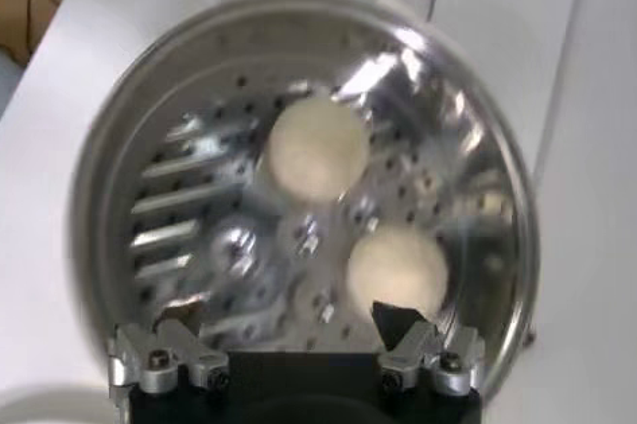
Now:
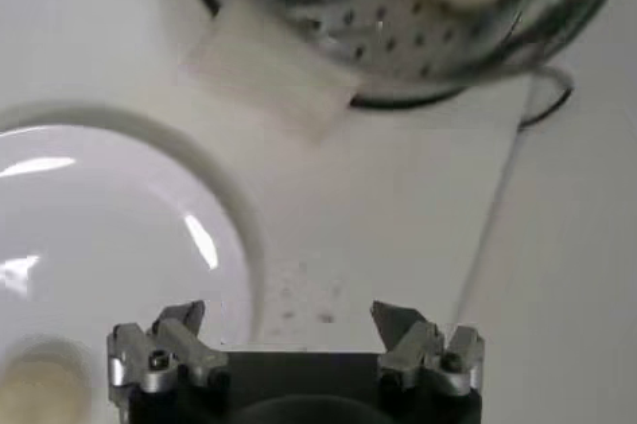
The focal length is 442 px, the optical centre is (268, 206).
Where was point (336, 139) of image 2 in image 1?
hidden
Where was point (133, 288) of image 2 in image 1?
out of view
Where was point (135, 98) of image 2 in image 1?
[103, 370]
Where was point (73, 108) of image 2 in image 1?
[45, 385]
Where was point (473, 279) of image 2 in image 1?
out of view
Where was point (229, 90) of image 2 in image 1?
hidden
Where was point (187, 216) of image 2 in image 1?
out of view
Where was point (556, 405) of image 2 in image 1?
out of view
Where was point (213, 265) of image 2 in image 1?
out of view
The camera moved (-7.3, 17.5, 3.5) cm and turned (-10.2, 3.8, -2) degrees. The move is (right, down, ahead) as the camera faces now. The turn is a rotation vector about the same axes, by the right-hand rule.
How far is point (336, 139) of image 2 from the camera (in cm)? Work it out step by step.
In image 1: hidden, so can't triangulate
Estimated depth ≈ 45.8 cm
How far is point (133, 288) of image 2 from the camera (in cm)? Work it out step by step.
In image 1: out of view, so can't triangulate
Estimated depth ≈ 40.7 cm
